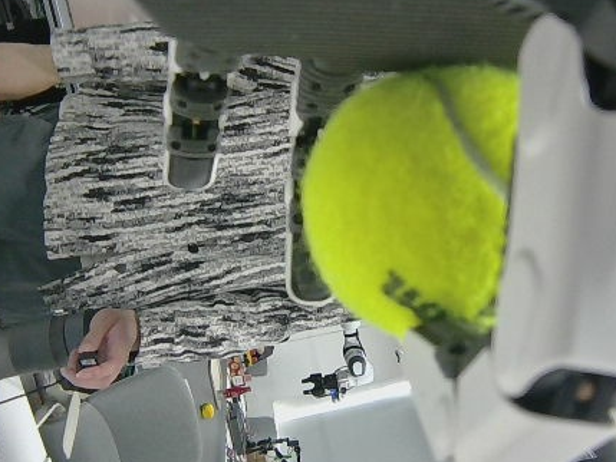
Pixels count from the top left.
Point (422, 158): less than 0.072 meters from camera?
no
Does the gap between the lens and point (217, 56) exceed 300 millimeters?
no
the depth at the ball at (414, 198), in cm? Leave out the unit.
9.8
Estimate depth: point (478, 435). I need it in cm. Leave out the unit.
8.1
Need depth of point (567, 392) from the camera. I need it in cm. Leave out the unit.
7.1
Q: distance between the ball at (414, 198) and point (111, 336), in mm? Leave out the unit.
958
